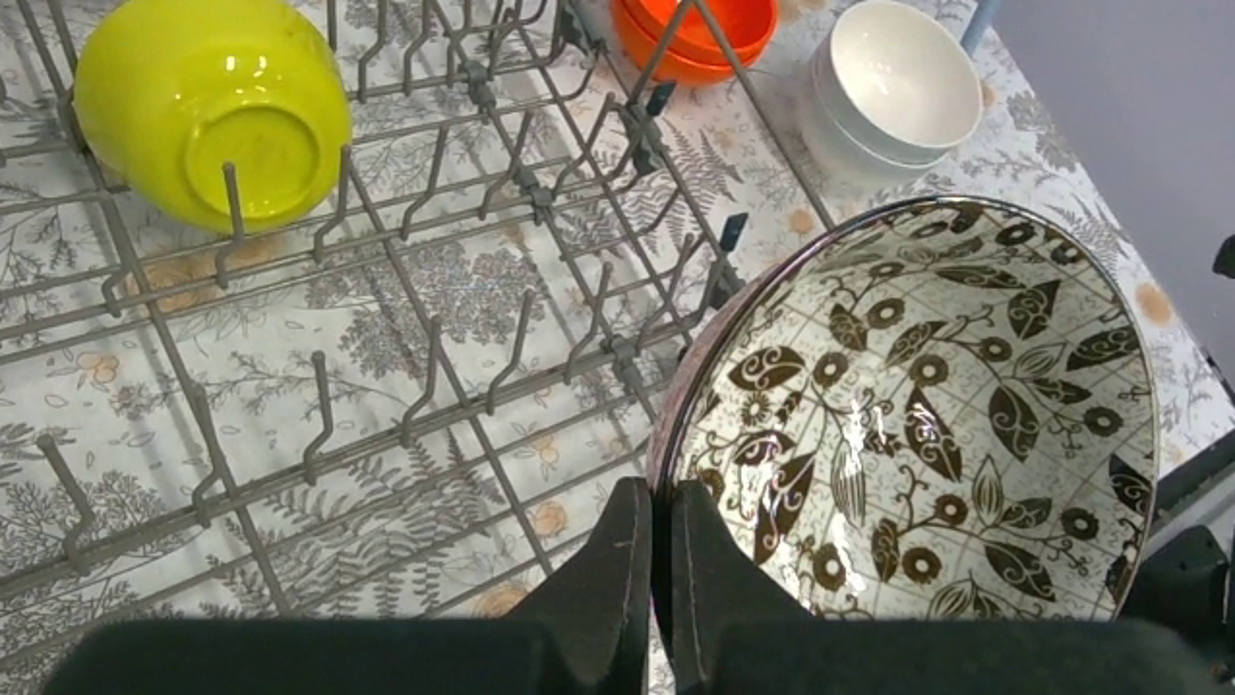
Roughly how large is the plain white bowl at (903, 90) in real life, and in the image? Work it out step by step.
Real size ≈ 11.6 cm
Edges: (849, 8), (945, 151)
Apparent size = √((945 − 849)² + (151 − 8)²) = 172 px
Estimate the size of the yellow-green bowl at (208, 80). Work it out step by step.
Real size ≈ 10.3 cm
Edges: (145, 194), (294, 8)
Apparent size = √((294 − 145)² + (194 − 8)²) = 238 px
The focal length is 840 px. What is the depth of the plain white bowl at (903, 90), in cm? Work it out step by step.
Depth = focal length × real size / apparent size = 840 × 11.6 / 172 = 56.7 cm
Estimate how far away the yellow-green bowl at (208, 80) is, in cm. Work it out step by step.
Depth = focal length × real size / apparent size = 840 × 10.3 / 238 = 36.4 cm
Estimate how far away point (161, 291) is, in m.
0.393
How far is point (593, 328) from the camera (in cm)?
47.0
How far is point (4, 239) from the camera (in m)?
0.385
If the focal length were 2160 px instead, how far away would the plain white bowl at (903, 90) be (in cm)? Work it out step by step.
Depth = focal length × real size / apparent size = 2160 × 11.6 / 172 = 145.7 cm
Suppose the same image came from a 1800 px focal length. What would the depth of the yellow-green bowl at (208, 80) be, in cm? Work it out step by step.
Depth = focal length × real size / apparent size = 1800 × 10.3 / 238 = 77.9 cm
